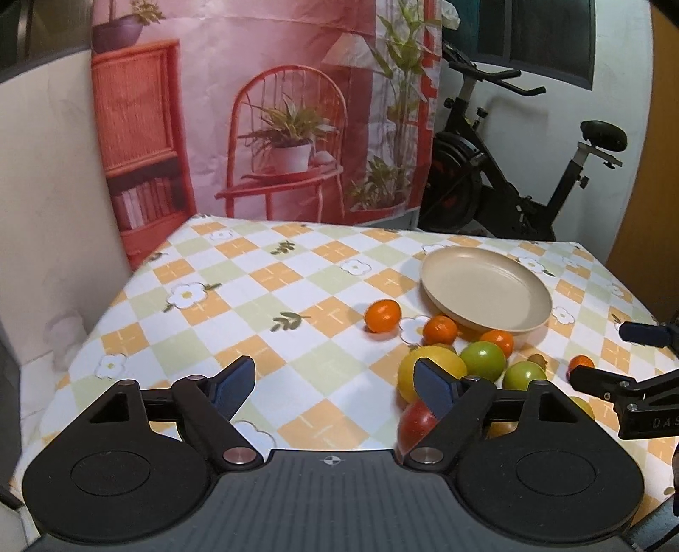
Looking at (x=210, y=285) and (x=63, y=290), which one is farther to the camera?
(x=63, y=290)

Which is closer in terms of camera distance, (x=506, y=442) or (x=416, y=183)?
(x=506, y=442)

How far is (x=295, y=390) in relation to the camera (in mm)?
284

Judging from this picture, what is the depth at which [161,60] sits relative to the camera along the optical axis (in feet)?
1.677

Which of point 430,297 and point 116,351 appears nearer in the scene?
point 116,351

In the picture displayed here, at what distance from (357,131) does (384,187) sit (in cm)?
29.1

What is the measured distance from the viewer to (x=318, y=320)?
0.365m

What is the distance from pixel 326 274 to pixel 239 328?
15.0 centimetres

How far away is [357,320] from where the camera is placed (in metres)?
0.368

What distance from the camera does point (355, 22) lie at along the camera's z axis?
2.468 ft

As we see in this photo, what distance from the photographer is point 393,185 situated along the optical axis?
1.254 metres

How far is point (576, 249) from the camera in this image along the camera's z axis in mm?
580

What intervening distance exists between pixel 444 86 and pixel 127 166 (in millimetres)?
1353

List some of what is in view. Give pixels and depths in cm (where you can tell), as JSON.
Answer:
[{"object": "empty beige plate", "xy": [486, 289], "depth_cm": 41.9}, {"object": "small glossy orange", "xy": [383, 314], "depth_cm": 33.7}, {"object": "round green fruit", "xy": [484, 361], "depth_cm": 26.7}, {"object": "worktop", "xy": [263, 306], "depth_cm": 38.1}, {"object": "smooth yellow lemon", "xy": [439, 355]}]

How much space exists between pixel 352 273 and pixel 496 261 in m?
0.234

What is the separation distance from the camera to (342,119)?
37.11 inches

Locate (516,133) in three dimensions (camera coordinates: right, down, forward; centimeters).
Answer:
(90.7, -75.9, 124.8)

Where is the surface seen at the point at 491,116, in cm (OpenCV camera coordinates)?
(81.2, -87.4, 131.4)
